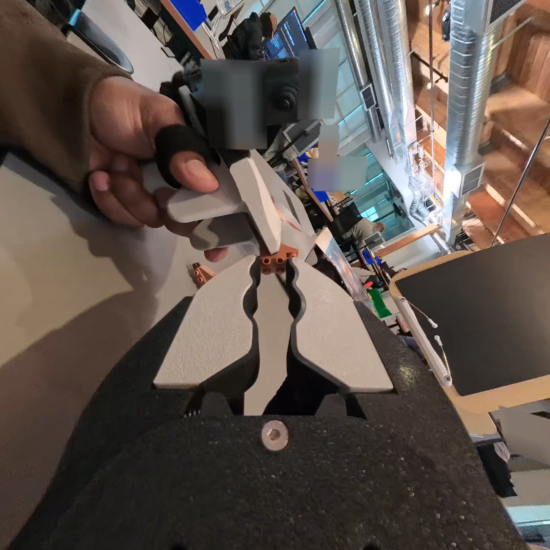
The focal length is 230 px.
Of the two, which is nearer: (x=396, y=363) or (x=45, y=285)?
(x=396, y=363)

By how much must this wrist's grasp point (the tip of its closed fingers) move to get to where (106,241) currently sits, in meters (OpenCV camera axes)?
(-0.132, -0.018, 0.038)

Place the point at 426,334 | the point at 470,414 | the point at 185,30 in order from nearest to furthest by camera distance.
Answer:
the point at 426,334, the point at 185,30, the point at 470,414

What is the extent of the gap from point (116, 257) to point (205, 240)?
74 mm

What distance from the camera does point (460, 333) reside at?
0.532 meters

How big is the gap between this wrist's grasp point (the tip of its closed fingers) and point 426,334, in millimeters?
570

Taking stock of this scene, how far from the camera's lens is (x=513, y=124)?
9.573 ft

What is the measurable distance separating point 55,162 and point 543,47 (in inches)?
178.66

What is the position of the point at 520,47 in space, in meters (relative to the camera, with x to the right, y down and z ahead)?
(2.902, -2.685, 2.729)

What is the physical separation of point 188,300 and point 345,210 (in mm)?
4423

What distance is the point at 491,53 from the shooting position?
227.0 cm

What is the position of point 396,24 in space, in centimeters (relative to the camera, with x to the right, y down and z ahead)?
(193.7, -399.9, 368.4)

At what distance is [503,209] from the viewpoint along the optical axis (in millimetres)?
4411

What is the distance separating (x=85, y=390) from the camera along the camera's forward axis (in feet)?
0.428

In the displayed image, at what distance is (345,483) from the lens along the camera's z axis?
0.143 ft

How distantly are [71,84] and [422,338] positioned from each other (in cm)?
67.5

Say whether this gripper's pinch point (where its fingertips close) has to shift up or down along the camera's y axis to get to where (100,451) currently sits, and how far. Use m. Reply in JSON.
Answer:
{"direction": "down", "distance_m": 0.047}

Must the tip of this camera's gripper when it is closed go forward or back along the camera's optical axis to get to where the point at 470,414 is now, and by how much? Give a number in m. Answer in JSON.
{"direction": "forward", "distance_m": 1.313}

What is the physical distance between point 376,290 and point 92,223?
7.356ft

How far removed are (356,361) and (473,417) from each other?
6.689 ft

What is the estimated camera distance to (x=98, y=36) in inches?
11.81

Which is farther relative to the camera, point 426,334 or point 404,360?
point 426,334

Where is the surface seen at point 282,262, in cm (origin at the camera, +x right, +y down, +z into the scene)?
(0.5, -0.8, 13.9)

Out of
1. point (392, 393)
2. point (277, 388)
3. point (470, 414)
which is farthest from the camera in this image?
point (470, 414)

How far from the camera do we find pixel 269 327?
0.319 m

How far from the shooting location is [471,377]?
0.498m
